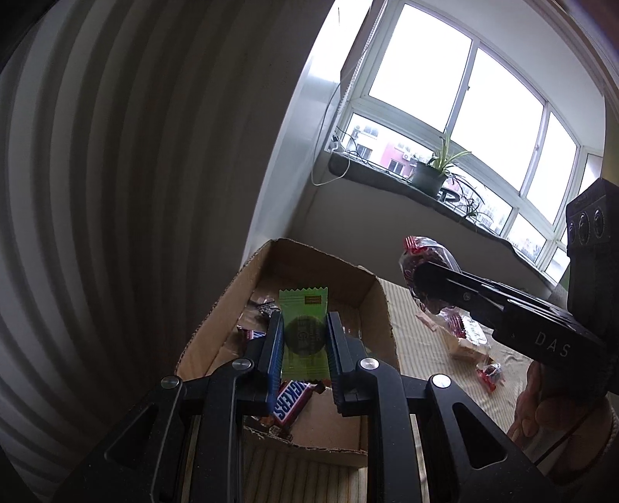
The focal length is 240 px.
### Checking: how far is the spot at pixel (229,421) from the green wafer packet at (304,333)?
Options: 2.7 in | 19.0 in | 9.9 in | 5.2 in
2.7 in

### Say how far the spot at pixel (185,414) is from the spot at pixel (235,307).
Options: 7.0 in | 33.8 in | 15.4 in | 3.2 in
7.0 in

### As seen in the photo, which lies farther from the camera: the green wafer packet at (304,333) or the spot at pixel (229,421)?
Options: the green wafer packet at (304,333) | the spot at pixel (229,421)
the green wafer packet at (304,333)

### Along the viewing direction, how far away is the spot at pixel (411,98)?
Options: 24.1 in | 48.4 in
48.4 in

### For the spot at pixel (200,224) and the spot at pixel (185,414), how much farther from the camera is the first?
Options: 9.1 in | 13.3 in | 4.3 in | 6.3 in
6.3 in

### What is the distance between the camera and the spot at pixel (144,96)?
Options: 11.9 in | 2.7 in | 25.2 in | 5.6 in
5.6 in

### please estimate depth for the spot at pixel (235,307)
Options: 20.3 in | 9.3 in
9.3 in

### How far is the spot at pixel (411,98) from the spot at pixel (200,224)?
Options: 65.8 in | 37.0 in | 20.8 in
65.8 in

